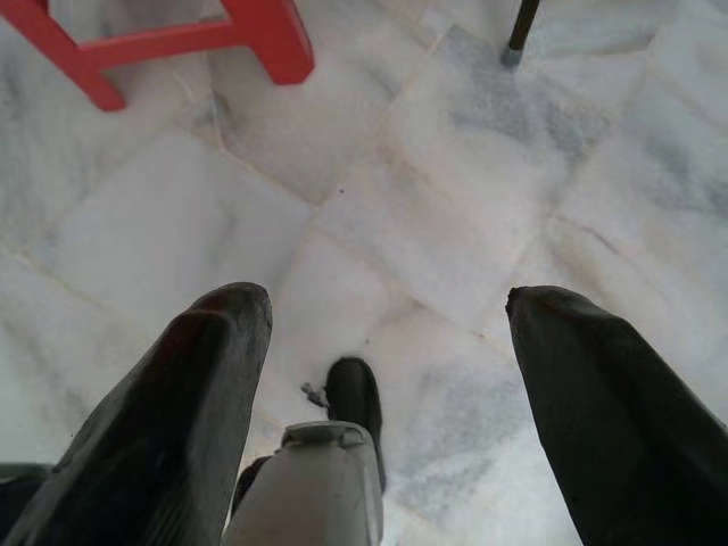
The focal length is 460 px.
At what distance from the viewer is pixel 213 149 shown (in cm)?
66.4

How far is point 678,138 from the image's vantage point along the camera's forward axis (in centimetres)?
63.5

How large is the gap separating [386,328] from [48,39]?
0.54 m

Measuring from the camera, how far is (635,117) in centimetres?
63.8

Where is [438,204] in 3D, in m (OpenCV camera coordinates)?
(0.104, -0.090, 0.644)

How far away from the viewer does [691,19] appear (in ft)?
2.11

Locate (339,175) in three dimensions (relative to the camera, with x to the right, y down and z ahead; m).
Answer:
(-0.035, -0.131, 0.652)

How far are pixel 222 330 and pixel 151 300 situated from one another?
2.129ft

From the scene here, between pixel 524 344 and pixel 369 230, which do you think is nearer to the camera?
pixel 524 344

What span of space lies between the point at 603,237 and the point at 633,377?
643mm

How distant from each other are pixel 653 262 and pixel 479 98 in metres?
0.33

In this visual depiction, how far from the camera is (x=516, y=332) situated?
10.0 cm

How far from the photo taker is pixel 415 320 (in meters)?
0.64

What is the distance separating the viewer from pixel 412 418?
62.8cm

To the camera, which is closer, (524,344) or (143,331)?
(524,344)

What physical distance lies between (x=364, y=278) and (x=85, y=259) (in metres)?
0.41

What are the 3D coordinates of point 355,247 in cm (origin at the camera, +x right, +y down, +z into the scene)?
(-1.2, -2.9, 64.5)

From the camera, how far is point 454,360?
0.63m

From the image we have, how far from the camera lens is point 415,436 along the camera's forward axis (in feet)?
2.06

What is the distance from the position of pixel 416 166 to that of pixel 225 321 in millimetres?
600

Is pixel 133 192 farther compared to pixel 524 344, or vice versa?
pixel 133 192
